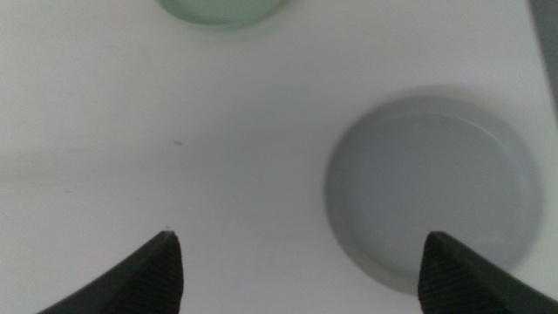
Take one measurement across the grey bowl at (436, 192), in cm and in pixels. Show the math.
Actual span ≈ 19.5 cm
Opposite edges: (327, 216), (537, 164)
Span in the image = √((537 − 327)² + (216 − 164)²) = 216 px
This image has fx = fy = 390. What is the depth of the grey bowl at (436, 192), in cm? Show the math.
Distance from the camera = focal length × actual span / span in the image = 390 × 19.5 / 216 = 35.2 cm
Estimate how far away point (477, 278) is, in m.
0.087
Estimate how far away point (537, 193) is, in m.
0.352
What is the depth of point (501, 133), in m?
0.370
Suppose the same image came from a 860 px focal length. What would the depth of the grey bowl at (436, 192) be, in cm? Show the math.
Distance from the camera = focal length × actual span / span in the image = 860 × 19.5 / 216 = 77.6 cm
